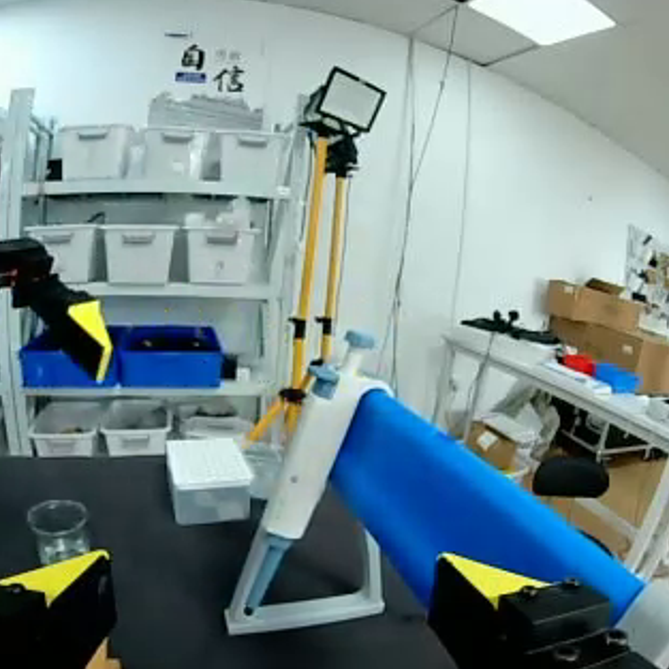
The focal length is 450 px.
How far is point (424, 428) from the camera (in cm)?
23.0
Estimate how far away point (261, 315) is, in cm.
230.7
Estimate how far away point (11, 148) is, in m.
1.366
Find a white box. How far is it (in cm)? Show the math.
Location: (208, 469)
Edges: (169, 483), (249, 483)
Span in the image = 249 - 169 = 80 px
Actual span ≈ 10.2 cm
Distance from the camera = focal length × actual span / span in the image = 450 × 10.2 / 80 = 57.4 cm
